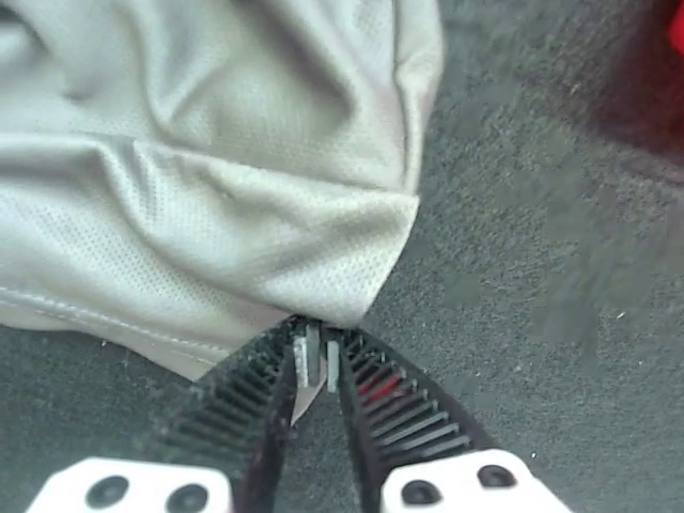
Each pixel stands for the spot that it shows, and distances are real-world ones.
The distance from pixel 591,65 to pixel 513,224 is 1.9 in.
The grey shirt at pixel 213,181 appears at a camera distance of 5.1 in.
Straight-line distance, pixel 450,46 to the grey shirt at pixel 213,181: 2.9 in.
